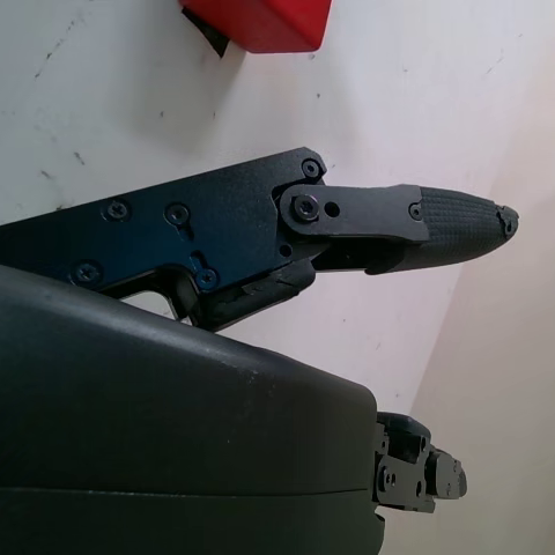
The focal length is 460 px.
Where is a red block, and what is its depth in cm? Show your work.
Location: (263, 22)
Edge pixels: (198, 28), (325, 28)
Apparent size = 325 - 198 = 127 px
Physical size: about 5.9 cm
Distance from the camera = focal length * physical size / apparent size = 460 * 5.9 / 127 = 21.4 cm
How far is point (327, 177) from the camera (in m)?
0.330
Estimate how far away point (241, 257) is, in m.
0.080
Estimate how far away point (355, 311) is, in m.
0.422
